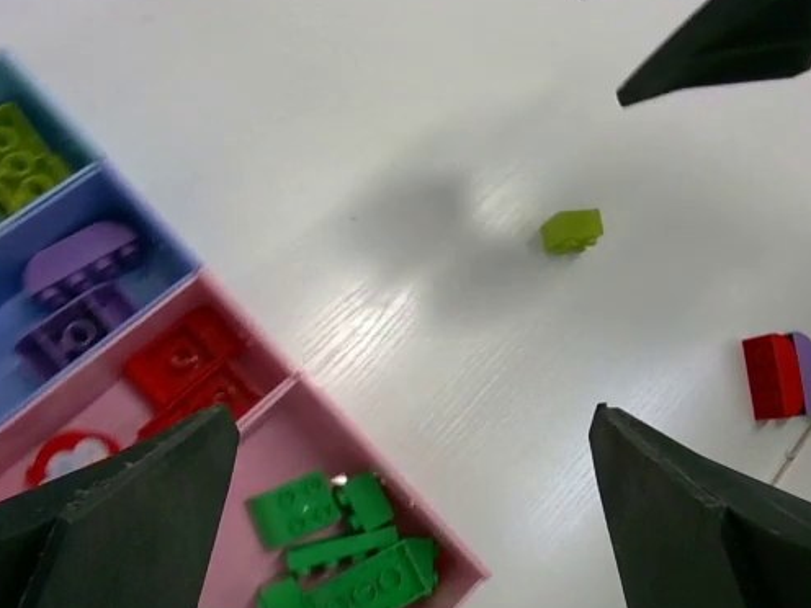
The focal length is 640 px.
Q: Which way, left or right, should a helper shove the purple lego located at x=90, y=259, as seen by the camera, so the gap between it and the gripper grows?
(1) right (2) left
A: 2
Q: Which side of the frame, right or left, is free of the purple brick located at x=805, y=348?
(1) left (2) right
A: 1
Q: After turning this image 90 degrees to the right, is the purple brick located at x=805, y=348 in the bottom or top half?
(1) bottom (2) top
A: 1
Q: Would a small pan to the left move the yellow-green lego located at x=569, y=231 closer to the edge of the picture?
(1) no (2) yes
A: 2
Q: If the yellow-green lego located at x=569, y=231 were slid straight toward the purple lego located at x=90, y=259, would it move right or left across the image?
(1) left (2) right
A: 1
